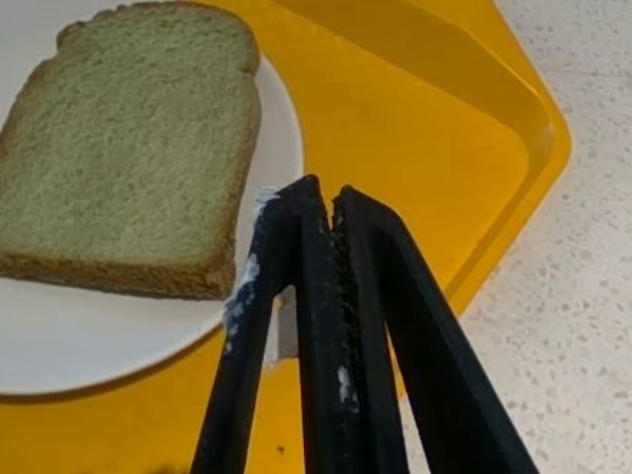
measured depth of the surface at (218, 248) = 33.7 centimeters
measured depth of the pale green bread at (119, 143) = 36.2 centimeters
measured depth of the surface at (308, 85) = 42.4 centimeters
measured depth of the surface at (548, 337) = 36.4 centimeters
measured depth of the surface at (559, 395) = 35.0 centimeters
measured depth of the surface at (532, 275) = 37.8 centimeters
